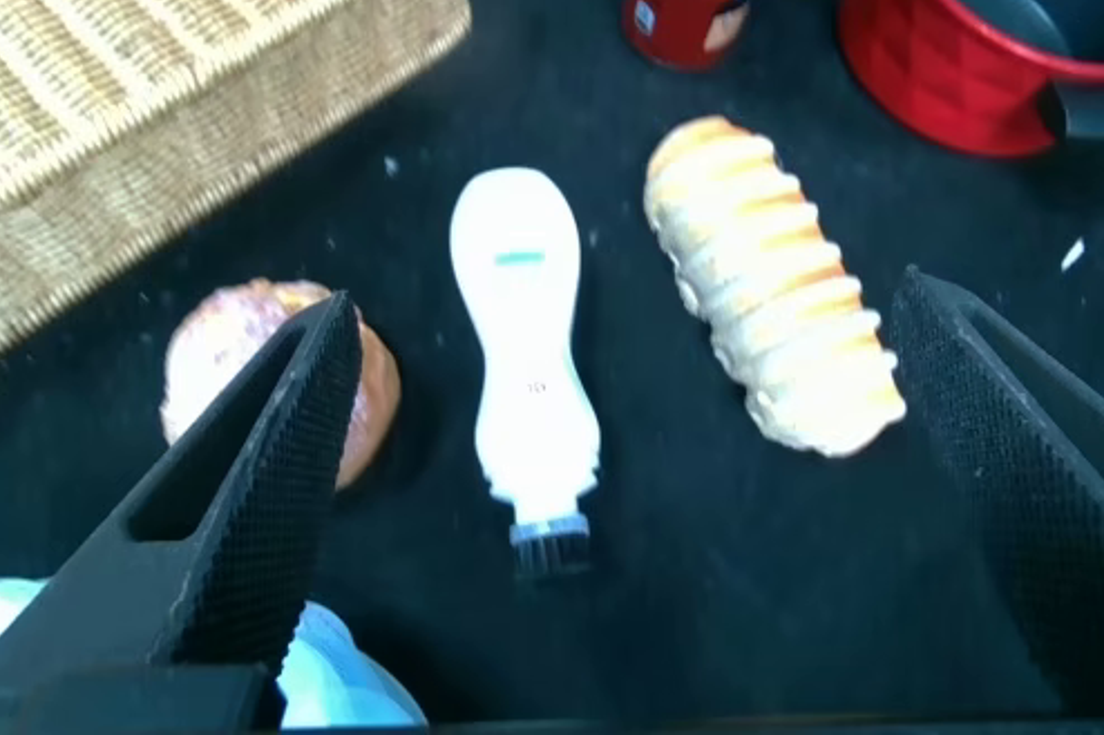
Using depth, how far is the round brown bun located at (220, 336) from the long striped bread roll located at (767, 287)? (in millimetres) That's roughly 189 millimetres.
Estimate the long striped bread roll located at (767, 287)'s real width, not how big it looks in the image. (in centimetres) 6 centimetres, roughly.
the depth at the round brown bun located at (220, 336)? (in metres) Somewhere near 0.22 metres.
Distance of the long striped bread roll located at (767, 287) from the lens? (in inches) 11 inches.
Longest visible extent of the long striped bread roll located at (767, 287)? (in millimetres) around 145 millimetres
